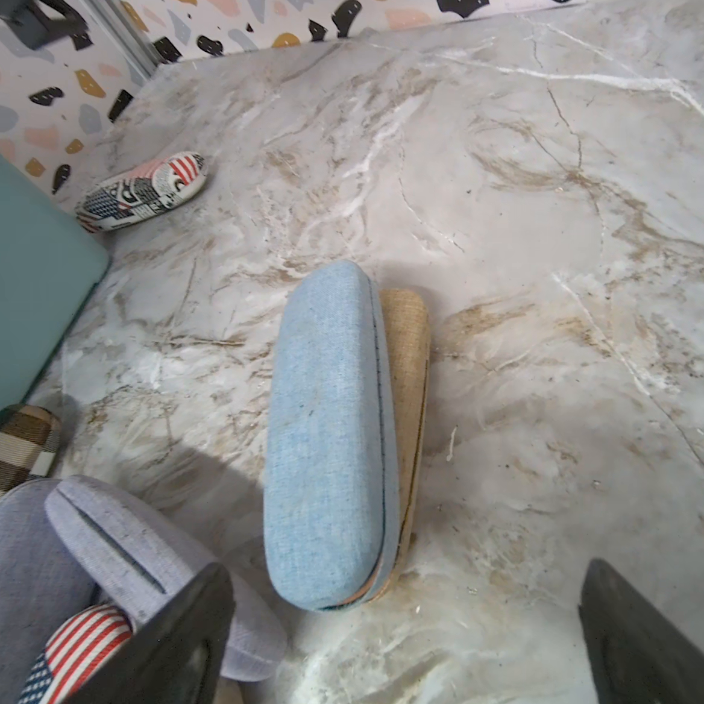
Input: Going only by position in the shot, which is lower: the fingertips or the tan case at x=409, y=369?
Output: The fingertips.
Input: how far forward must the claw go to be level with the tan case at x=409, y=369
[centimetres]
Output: 12.9 centimeters.
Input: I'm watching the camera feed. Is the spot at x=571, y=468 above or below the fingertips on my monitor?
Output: Above.
